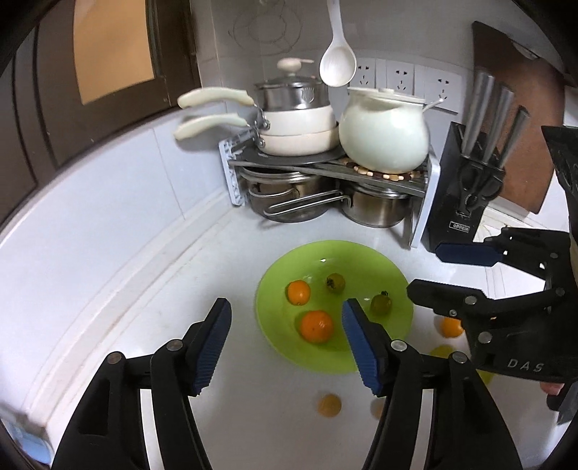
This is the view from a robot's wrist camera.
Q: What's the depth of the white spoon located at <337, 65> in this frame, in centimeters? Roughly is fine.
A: Approximately 29 centimeters.
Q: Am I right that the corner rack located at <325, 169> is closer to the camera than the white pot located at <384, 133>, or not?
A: No.
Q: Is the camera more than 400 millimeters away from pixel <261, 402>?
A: No.
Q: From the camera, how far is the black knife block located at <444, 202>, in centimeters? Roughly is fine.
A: 30 centimeters from the camera.
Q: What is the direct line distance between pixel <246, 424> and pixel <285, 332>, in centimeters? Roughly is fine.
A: Estimated: 13 centimeters.
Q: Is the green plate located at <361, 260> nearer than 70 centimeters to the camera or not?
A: Yes.
